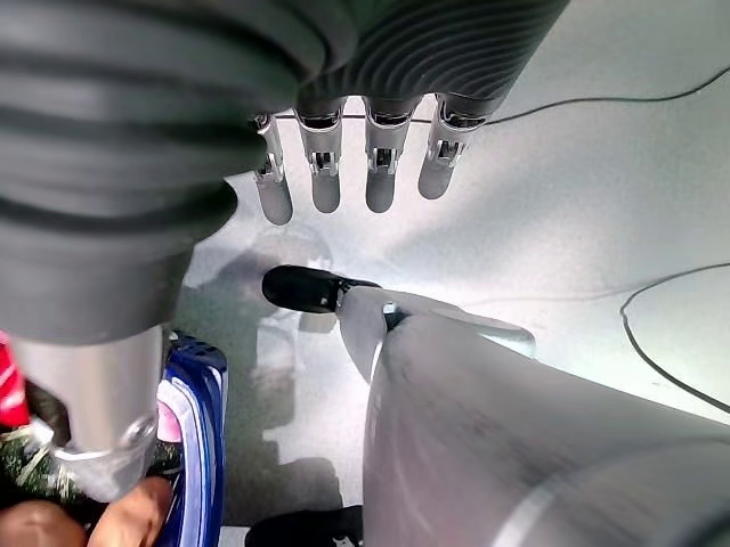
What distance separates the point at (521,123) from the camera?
Approximately 0.620 meters.

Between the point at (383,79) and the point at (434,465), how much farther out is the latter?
The point at (434,465) sits 0.030 meters further back.

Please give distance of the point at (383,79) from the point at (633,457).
I get 0.091 meters.

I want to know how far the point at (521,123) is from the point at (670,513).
roughly 0.691 meters

